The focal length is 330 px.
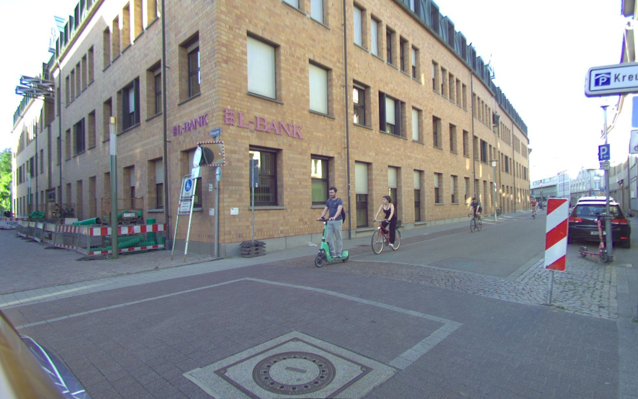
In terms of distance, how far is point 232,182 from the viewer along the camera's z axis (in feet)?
34.3

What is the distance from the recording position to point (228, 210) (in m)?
10.3

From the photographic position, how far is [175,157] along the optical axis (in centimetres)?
1220

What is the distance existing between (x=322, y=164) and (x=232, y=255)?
20.1 ft

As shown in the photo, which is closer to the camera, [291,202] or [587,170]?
[291,202]

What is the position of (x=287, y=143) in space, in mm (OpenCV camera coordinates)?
(-977, -1982, 12280)

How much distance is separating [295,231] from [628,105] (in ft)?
123

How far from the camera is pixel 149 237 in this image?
1382cm

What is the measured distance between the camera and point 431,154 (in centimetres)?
2177

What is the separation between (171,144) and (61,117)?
18.9 metres

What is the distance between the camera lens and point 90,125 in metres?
20.2

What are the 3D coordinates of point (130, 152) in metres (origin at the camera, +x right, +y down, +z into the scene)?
(-8.45, -2.06, 15.30)

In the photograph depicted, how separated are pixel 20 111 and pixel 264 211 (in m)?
47.8

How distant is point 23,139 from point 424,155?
45671mm

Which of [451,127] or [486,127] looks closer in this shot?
[451,127]

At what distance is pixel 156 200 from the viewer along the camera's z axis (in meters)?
14.2

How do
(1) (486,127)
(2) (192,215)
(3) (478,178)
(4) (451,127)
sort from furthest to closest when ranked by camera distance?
(1) (486,127)
(3) (478,178)
(4) (451,127)
(2) (192,215)

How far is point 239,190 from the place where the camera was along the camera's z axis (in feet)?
34.8

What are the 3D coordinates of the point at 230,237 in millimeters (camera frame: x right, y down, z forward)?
(-2601, 1184, 10313)

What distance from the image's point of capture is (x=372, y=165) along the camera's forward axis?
16551mm

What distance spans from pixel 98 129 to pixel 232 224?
13.7 meters

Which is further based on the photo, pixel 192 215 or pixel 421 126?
pixel 421 126

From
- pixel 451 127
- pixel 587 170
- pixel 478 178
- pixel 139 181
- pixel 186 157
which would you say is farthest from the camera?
pixel 587 170
